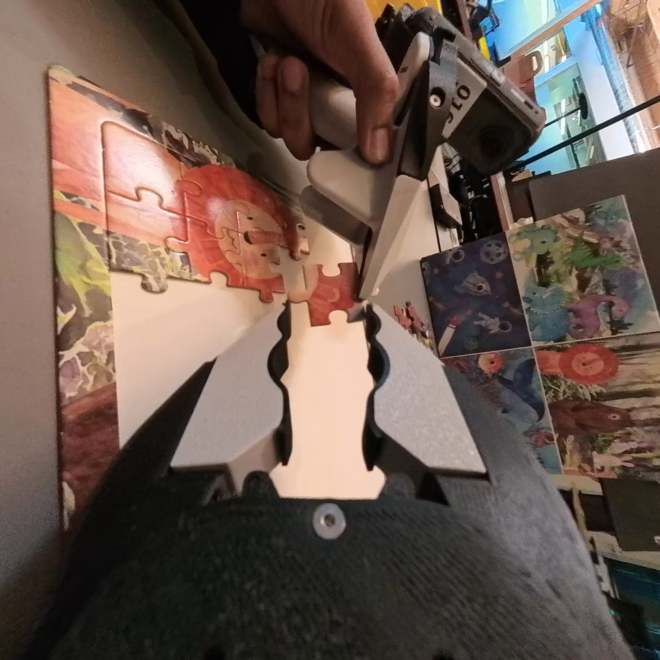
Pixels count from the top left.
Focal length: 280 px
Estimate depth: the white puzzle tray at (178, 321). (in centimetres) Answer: 13.1
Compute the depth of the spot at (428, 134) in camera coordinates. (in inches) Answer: 5.3
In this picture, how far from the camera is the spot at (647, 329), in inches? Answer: 11.4
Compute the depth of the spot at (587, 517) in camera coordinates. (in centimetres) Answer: 358.8
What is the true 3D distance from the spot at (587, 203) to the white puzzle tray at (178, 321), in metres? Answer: 0.486
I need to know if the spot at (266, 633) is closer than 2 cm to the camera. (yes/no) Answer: no
